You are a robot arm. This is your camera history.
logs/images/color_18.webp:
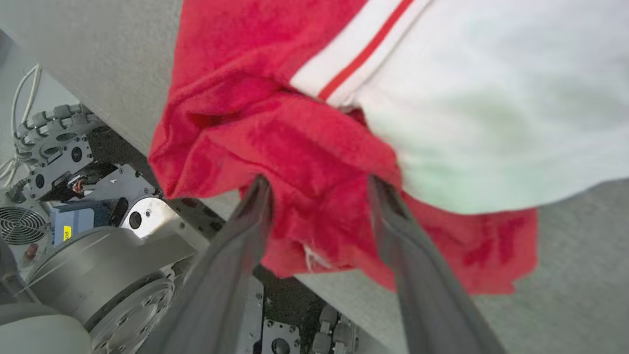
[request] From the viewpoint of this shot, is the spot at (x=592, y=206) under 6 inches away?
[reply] Yes
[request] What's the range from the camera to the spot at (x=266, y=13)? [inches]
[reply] 5.0
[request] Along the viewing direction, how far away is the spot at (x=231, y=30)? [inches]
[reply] 5.2
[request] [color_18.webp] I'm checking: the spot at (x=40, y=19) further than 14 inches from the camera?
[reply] No
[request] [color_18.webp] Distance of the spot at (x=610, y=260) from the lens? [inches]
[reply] 4.0
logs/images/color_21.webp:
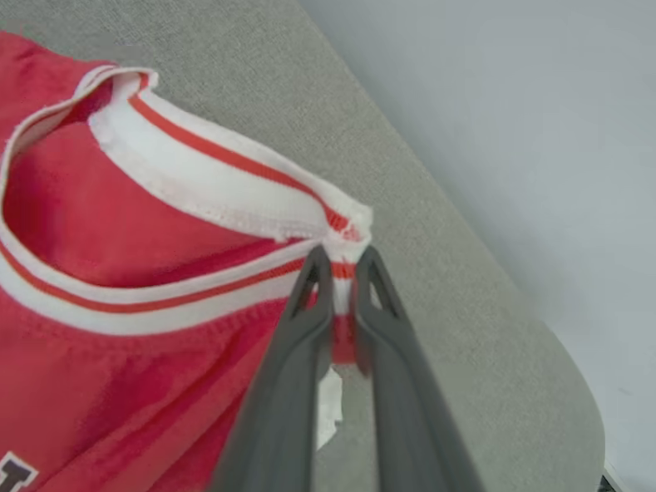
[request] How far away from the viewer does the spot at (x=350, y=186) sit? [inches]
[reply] 10.5
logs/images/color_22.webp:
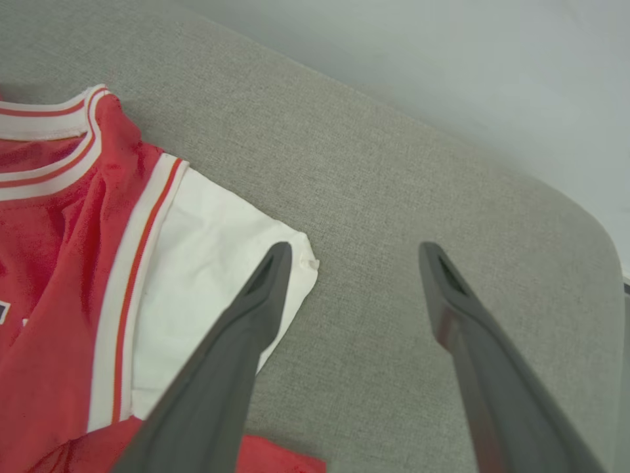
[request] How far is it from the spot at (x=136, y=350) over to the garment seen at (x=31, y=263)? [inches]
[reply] 3.1
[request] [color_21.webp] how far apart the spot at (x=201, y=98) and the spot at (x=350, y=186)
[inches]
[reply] 4.1
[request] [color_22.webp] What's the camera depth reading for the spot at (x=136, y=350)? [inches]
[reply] 7.6
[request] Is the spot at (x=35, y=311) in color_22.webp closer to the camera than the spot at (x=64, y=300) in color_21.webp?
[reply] No
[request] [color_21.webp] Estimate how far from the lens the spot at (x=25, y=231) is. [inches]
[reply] 6.7
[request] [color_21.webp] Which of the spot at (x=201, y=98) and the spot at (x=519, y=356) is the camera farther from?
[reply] spot at (x=519, y=356)
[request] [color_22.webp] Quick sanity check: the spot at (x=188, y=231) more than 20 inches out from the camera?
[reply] No
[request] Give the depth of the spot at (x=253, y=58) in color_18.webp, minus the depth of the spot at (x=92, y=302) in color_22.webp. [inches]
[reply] -2.8
